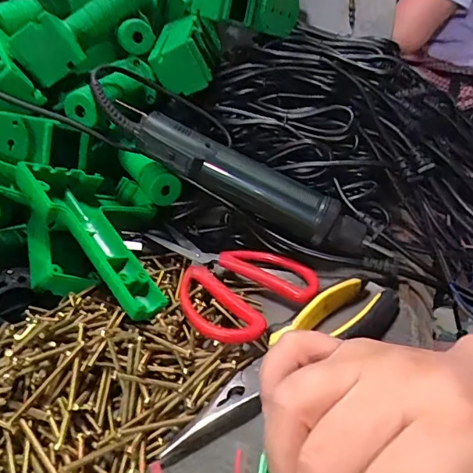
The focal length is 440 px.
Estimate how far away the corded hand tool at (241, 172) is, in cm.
38.2
